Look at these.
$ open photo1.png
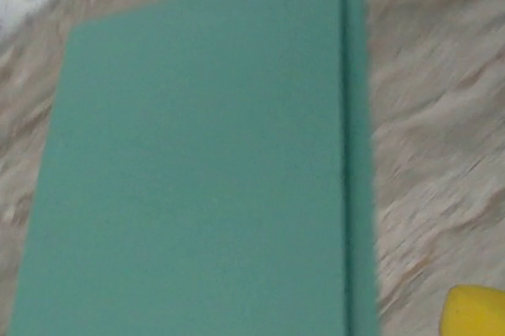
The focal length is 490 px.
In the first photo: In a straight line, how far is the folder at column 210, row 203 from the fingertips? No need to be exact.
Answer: approx 7 inches
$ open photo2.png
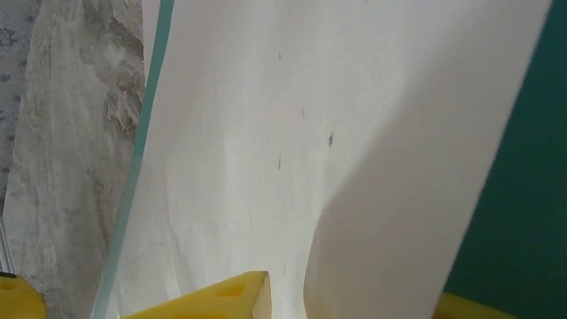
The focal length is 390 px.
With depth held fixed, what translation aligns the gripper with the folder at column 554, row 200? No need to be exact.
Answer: 2 inches to the right and 1 inch up in the gripper's frame.
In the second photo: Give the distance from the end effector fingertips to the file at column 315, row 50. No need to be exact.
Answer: I'd put it at 3 inches.
